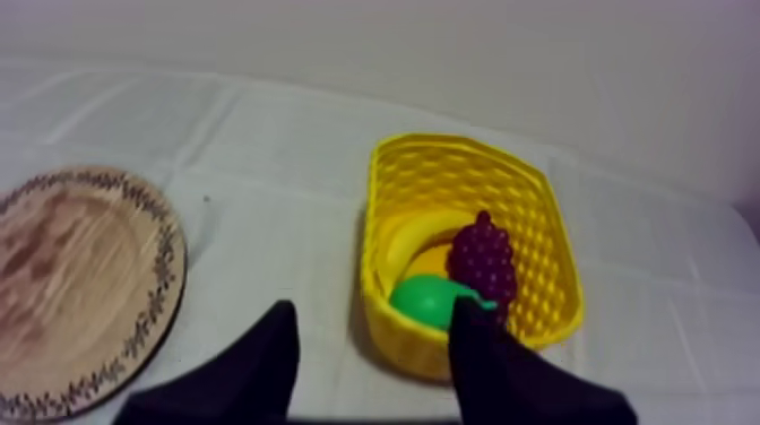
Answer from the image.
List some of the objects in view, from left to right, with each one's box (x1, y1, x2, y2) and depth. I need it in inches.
round wooden plate: [0, 167, 185, 422], 14.0 in
yellow plastic basket: [361, 135, 584, 381], 16.8 in
yellow toy banana: [377, 209, 475, 292], 16.2 in
green toy vegetable: [390, 275, 496, 330], 13.2 in
purple toy grapes: [449, 211, 517, 323], 15.5 in

